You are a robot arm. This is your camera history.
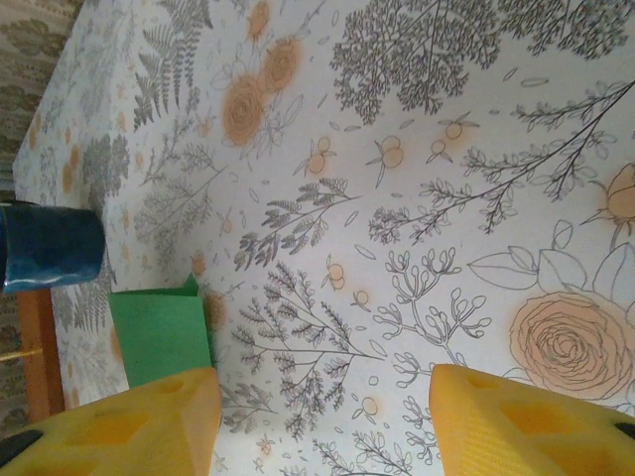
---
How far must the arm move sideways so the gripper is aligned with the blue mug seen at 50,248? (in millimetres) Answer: left 263
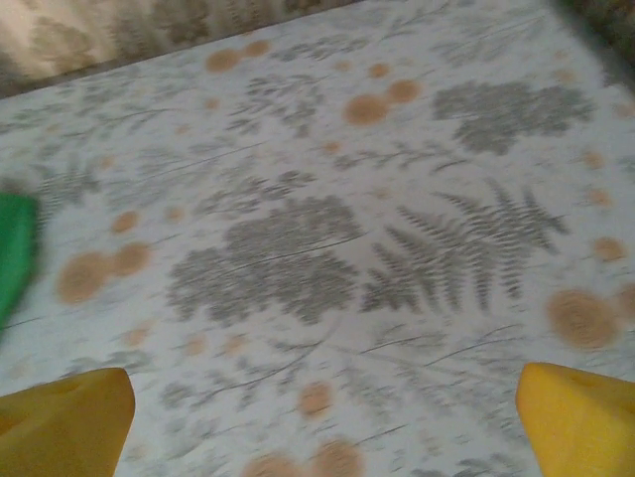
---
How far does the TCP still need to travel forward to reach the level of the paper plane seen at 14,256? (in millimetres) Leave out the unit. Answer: 217
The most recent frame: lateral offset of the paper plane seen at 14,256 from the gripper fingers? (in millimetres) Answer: left 256
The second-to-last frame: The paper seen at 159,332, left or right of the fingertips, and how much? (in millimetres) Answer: left 125
